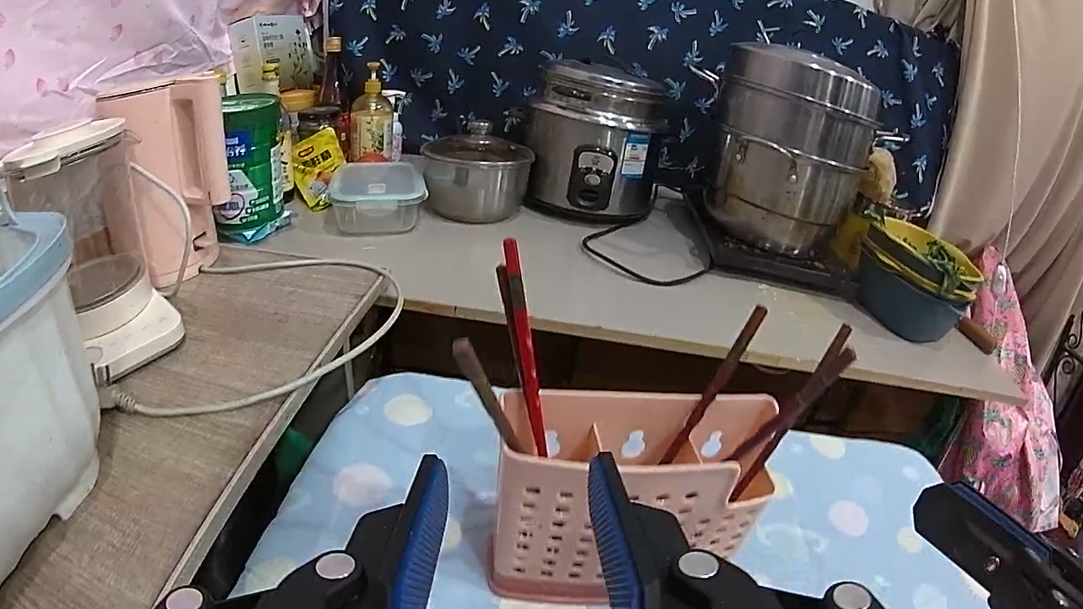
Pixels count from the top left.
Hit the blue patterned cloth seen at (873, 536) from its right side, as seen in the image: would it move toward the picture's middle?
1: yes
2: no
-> 1
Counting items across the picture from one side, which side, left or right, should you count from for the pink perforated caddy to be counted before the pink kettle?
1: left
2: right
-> 2
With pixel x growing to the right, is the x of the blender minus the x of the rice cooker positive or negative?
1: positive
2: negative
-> 2
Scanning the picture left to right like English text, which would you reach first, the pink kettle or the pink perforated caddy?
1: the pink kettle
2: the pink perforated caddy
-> 1
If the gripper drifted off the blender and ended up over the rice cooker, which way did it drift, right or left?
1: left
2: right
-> 2
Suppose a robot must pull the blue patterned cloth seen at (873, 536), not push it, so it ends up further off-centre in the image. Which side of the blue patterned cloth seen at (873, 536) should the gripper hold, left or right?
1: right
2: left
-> 1
